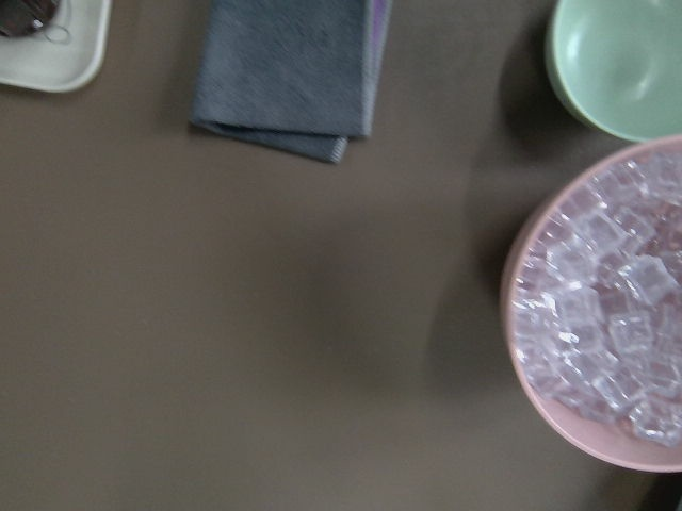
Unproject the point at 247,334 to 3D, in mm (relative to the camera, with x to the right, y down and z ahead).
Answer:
(-73, 63, 381)

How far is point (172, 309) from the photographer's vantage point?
0.379 meters

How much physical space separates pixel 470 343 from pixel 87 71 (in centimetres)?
34.8

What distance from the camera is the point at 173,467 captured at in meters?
0.394

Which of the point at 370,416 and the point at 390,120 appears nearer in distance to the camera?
the point at 390,120

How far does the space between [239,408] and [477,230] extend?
0.231 metres

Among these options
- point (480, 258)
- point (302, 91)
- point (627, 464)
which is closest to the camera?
point (627, 464)

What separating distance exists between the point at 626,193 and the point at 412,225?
0.459ft

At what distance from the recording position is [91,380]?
0.387m

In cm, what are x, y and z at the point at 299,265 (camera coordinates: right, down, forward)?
(-3.2, 0.9, 37.4)

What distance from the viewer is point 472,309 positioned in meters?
0.377

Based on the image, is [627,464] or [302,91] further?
[302,91]

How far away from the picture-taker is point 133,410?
1.276 feet

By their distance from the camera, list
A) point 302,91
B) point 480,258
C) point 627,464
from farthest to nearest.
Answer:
1. point 480,258
2. point 302,91
3. point 627,464

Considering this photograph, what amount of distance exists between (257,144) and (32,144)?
0.168 metres

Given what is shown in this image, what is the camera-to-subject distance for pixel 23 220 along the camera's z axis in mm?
372

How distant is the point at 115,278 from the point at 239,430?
6.01 inches

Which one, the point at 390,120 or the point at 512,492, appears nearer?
the point at 390,120

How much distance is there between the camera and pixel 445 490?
1.296 ft

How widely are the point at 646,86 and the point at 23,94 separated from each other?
44.7 centimetres

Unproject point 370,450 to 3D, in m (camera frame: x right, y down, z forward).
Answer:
(0.022, 0.157, 0.391)

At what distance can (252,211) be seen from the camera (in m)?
0.370

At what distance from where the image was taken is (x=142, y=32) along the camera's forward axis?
35.5cm
